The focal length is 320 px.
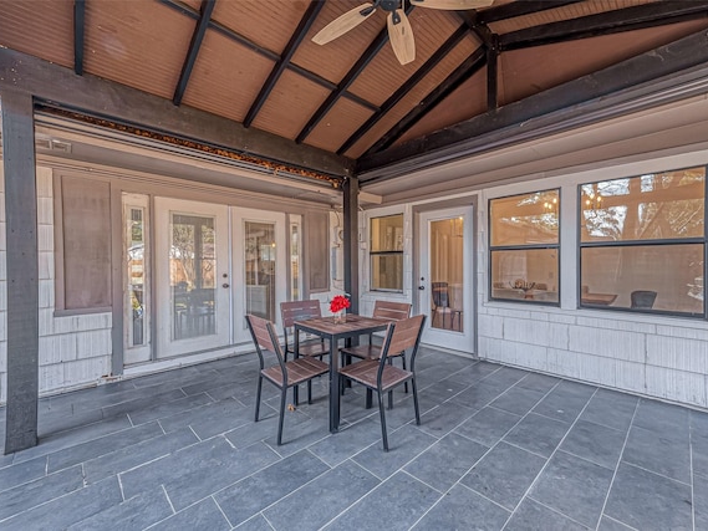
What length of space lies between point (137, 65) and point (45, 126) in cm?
93

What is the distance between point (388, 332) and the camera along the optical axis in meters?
2.21

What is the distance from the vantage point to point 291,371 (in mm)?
2634

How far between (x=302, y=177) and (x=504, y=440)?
347 centimetres

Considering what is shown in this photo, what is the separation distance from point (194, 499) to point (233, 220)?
355 centimetres

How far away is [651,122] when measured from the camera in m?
2.69

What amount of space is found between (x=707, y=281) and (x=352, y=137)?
372 centimetres

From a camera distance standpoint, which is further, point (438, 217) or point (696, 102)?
point (438, 217)

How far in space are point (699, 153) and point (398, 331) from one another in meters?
3.12

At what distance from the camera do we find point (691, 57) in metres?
2.06

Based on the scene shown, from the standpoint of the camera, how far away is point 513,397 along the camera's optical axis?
3.05 metres

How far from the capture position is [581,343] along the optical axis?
338 cm

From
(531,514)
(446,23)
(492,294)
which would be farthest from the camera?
(492,294)

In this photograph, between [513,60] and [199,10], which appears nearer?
[199,10]

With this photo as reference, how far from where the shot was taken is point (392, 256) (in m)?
5.40

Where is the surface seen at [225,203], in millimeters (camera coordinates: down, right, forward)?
(-884, -1813, 4546)

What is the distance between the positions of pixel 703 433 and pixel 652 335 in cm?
89

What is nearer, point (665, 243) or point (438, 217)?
point (665, 243)

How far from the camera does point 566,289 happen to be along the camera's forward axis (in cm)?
350

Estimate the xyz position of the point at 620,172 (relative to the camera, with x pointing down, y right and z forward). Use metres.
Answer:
(-0.95, 2.70, 3.16)

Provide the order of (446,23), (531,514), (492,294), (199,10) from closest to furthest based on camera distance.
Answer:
(531,514) → (199,10) → (446,23) → (492,294)

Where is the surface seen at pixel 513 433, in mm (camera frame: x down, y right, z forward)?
(1286, 1222, 2403)

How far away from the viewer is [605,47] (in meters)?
2.51
